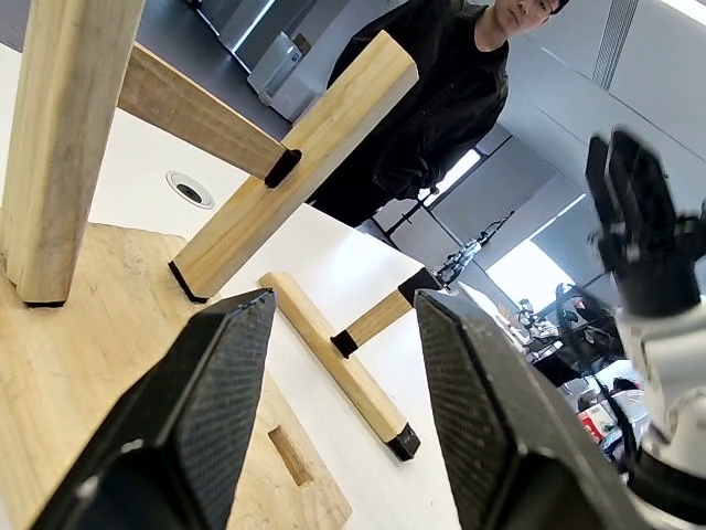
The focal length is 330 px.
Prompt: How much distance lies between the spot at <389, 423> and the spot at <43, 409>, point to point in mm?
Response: Best guess: 282 mm.

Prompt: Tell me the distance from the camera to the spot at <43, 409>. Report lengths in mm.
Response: Approximately 129 mm.

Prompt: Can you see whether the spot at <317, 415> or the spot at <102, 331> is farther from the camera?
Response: Looks like the spot at <317, 415>.

